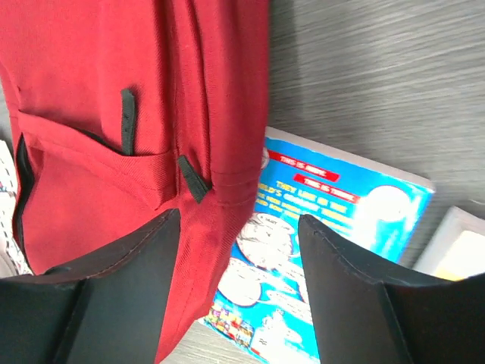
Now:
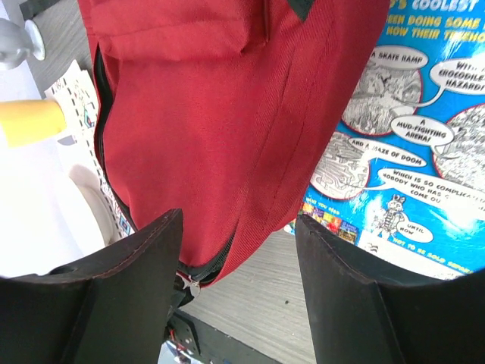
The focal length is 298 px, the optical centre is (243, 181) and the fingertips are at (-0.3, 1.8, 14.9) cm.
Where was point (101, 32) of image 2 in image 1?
[28, 131]
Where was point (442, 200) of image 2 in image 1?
[306, 317]
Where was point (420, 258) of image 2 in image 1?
[294, 352]
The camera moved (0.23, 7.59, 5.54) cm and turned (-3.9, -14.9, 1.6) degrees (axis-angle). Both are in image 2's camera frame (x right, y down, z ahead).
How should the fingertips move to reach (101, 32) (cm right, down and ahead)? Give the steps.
Match in image 1: (28, 131)
Lens distortion: small
Corrected for the turn = (28, 131) rotated by (3.9, 14.9, -1.6) degrees = (126, 122)
Disparity in y = 122 - 32 = 90 px
Pixels from centre = 122 - 181 = -59 px
Depth = (focal length · move down - pixels from centre · move ahead) / disparity = (298 · 7.59 - (-59) · 5.54) / 90 = (2261.82 - (-326.86)) / 90 = 2588.68 / 90 = 28.8 cm
Right of the camera ≈ -13.9 cm
Down from the camera ≈ -14.6 cm
Offset = (right, down, depth) - fingertips = (-13.9, -14.6, 28.8) - (-0.3, 1.8, 14.9) = (-13.6, -16.4, 13.9) cm
Would closing now pinch that exact spot? no
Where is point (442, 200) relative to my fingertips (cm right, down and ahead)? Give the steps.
Match in image 1: (306, 317)
Lens distortion: small
Corrected for the turn = (306, 317) rotated by (3.9, 14.9, -1.6) degrees = (394, 302)
Disparity in y = 302 - 200 = 102 px
Pixels from centre = 302 - 181 = 121 px
Depth = (focal length · move down - pixels from centre · move ahead) / disparity = (298 · 7.59 - 121 · 5.54) / 102 = (2261.82 - 670.34) / 102 = 1591.48 / 102 = 15.6 cm
Right of the camera = (x - centre x) · depth / focal length = (442 - 243) · 15.6 / 298 = 10.4 cm
Down from the camera = (y - centre y) · depth / focal length = (200 - 181) · 15.6 / 298 = 1.0 cm
Offset = (right, down, depth) - fingertips = (10.4, 1.0, 15.6) - (-0.3, 1.8, 14.9) = (10.7, -0.8, 0.7) cm
Would closing now pinch that exact spot? no
